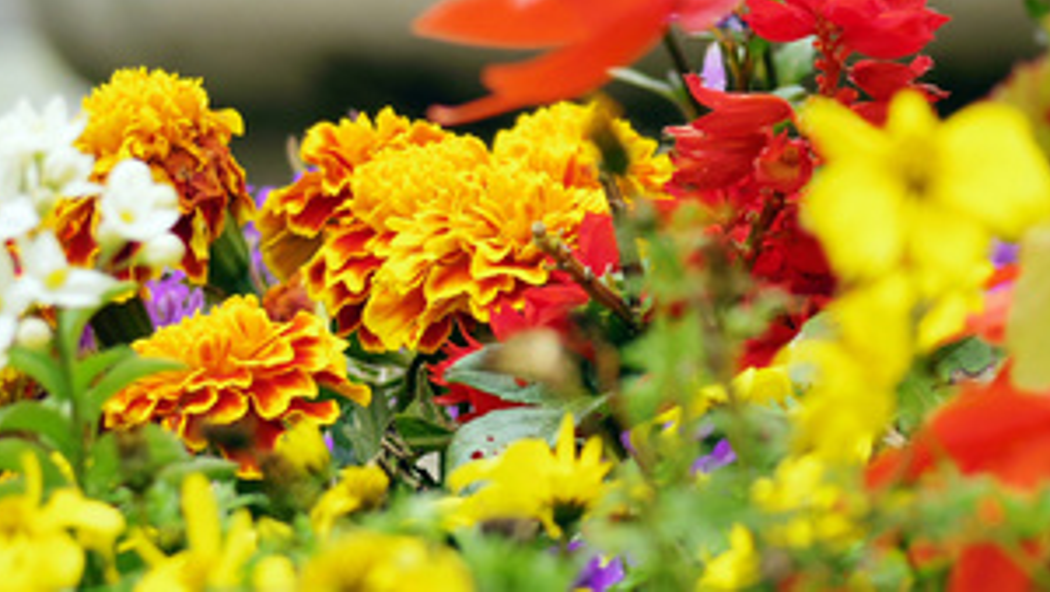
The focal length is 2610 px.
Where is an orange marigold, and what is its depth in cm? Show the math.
Location: (239, 380)
Edges: (106, 404), (344, 366)
Apparent span = √((344 − 106)² + (404 − 366)²) = 241 px
True span ≈ 4.6 cm
Depth = focal length × true span ÷ apparent span = 2610 × 4.6 ÷ 241 = 49.8 cm
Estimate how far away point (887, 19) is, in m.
0.488
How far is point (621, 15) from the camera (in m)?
0.301
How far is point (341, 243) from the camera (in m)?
0.570
